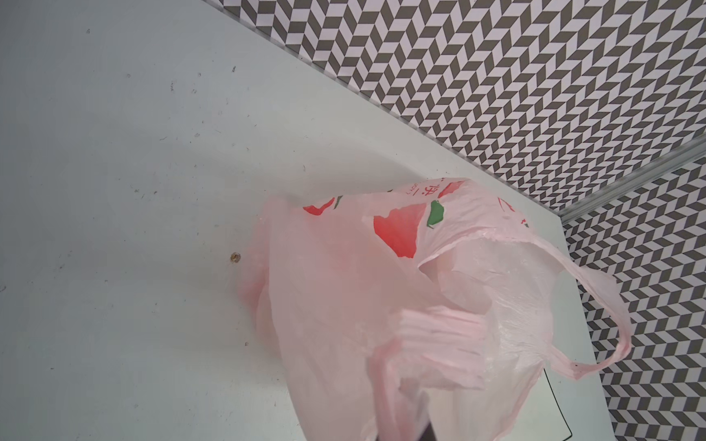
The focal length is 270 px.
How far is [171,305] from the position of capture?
29.7 cm

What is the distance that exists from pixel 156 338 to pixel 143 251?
0.084 m

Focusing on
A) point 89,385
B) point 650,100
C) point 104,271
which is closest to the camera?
point 89,385

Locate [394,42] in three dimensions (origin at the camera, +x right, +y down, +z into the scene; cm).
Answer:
(8.2, -29.7, 51.3)

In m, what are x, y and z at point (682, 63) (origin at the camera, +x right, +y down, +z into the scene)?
(0.643, -0.293, 0.469)

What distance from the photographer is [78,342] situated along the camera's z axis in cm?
26.2

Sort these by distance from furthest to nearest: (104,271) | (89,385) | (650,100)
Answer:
(650,100) > (104,271) > (89,385)

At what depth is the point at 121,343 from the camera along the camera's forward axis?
10.68 inches

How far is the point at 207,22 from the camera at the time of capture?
472 mm

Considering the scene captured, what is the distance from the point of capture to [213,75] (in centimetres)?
43.7

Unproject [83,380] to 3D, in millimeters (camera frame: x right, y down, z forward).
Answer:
(-220, 125, 253)

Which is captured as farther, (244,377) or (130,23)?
(130,23)

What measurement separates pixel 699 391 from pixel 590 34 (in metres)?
0.706

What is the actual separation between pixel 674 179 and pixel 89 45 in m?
1.157

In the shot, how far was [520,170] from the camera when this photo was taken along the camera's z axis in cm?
70.6

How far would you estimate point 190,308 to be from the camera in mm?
302

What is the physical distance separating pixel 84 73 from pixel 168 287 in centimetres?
24.6

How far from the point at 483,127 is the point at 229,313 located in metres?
0.614

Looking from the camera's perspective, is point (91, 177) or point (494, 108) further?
point (494, 108)

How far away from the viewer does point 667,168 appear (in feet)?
2.041

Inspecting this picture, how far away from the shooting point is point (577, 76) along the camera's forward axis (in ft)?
1.686

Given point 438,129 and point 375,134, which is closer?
point 375,134

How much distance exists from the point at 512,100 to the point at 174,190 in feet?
2.053
